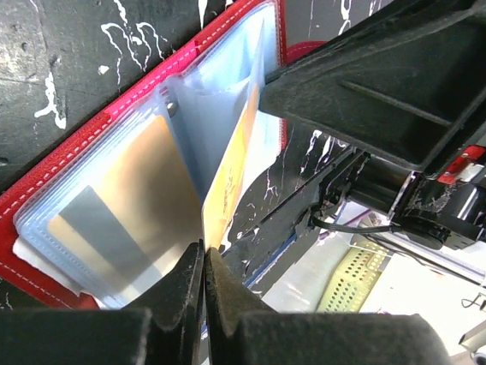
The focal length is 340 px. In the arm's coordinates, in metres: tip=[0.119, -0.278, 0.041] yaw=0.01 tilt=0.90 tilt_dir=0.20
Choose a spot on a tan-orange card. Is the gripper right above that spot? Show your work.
Tan-orange card: pixel (227, 184)
Spot straight below the gripper: (175, 233)
Error right in the picture ≈ 0.015 m
Error up in the picture ≈ 0.028 m
Picture right, in the arm's axes = (cos(yaw), sin(yaw)) = (cos(0.01), sin(0.01)) = (1.000, 0.010)
Picture up, in the arm's axes = (-sin(yaw), cos(yaw)) = (-0.010, 1.000)
Move = error right × picture right + error up × picture up = 0.015 × (1.000, 0.010) + 0.028 × (-0.010, 1.000) = (0.015, 0.028) m
Goal = tip + move = (0.119, -0.278) + (0.015, 0.028) = (0.134, -0.250) m
Length of the move = √(0.015² + 0.028²) = 0.032 m
Lined up (within 0.02 m)? 0.032 ≥ 0.02, so no
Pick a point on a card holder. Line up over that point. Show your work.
Card holder: pixel (0, 236)
Spot straight below the gripper: (175, 233)
Error right in the picture ≈ -0.063 m
Error up in the picture ≈ 0.044 m
Picture right, in the arm's axes = (cos(yaw), sin(yaw)) = (cos(0.01), sin(0.01)) = (1.000, 0.010)
Picture up, in the arm's axes = (-sin(yaw), cos(yaw)) = (-0.010, 1.000)
Move = error right × picture right + error up × picture up = -0.063 × (1.000, 0.010) + 0.044 × (-0.010, 1.000) = (-0.063, 0.043) m
Goal = tip + move = (0.119, -0.278) + (-0.063, 0.043) = (0.056, -0.235) m
Length of the move = √((-0.063)² + 0.043²) = 0.076 m
Lined up before the move (within 0.02 m)? 0.076 ≥ 0.02, so no
